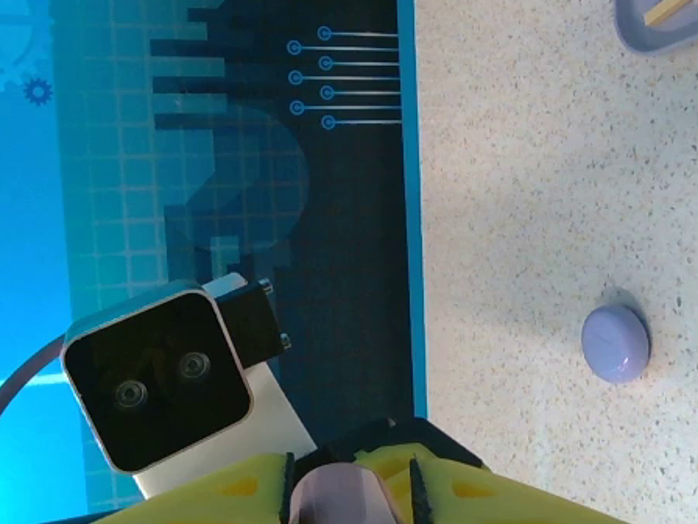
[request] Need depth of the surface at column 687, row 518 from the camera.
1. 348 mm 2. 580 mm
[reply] 1.
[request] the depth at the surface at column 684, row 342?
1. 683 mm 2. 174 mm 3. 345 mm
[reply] 3.
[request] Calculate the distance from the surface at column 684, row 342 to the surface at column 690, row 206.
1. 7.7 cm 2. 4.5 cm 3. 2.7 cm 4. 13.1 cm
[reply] 1.
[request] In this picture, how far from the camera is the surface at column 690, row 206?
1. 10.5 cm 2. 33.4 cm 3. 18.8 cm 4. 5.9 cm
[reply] 2.
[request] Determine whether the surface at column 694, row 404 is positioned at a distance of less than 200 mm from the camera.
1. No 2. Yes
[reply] 1.
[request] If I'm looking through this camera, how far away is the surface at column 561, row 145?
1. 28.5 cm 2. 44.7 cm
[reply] 2.
